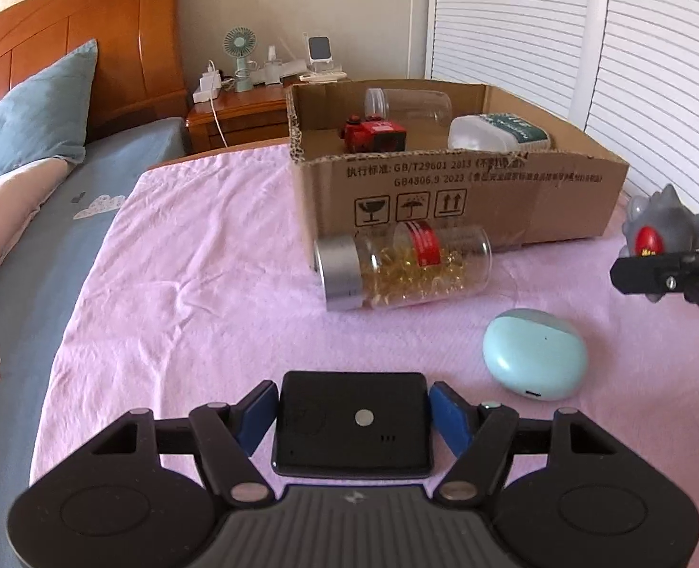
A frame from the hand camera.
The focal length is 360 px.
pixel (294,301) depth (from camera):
20.7 centimeters
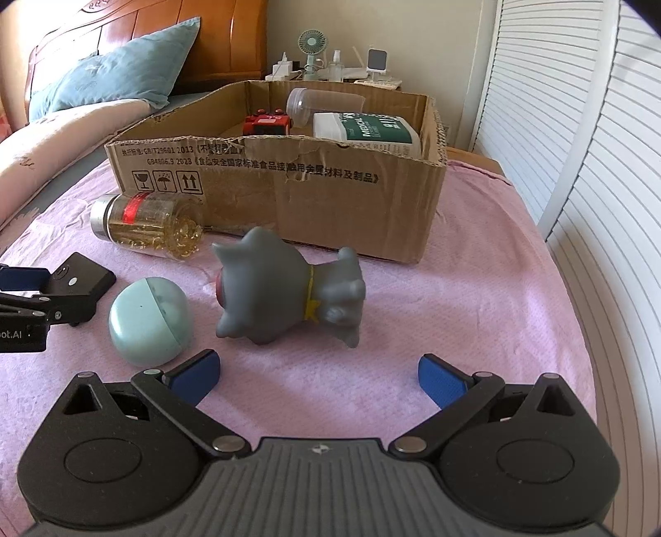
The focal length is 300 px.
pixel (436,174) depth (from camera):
14.8 centimeters
